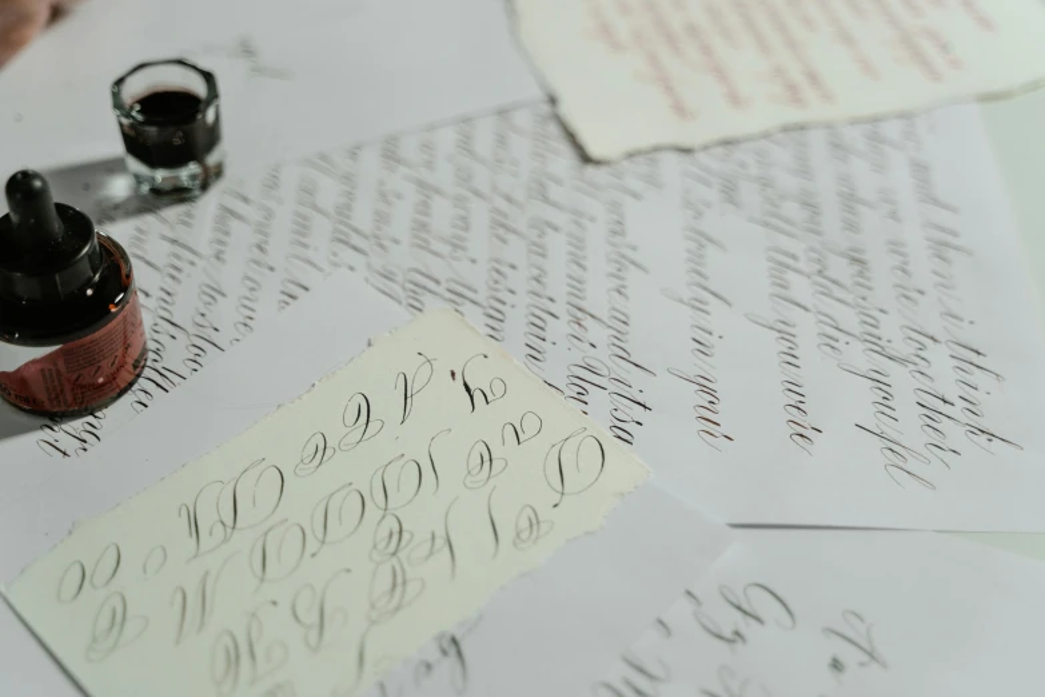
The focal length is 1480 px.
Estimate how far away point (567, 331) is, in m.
0.476
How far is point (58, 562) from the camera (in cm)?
41.5
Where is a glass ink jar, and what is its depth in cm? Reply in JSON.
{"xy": [170, 126], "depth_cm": 48.3}
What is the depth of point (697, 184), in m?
0.526
